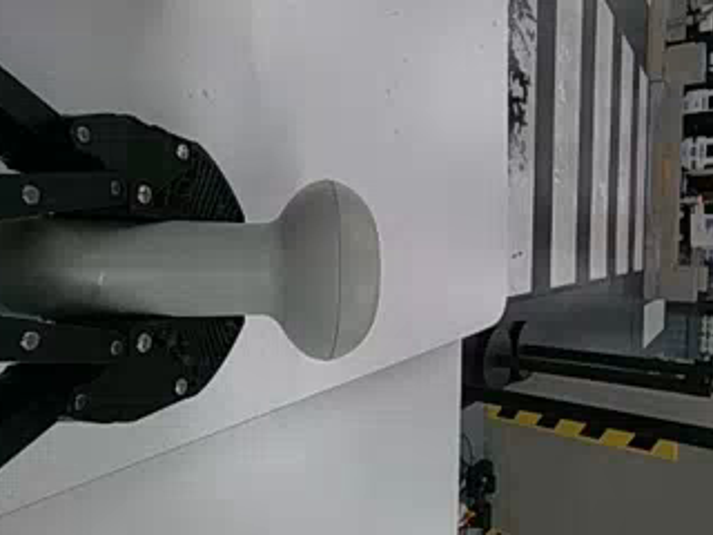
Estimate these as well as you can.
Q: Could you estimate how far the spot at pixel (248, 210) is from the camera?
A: Approximately 27.1 centimeters
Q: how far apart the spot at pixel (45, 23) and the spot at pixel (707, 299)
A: Approximately 1524.7 centimeters
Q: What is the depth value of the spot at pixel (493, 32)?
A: Approximately 49.3 centimeters
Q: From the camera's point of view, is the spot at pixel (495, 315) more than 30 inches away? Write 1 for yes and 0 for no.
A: 0
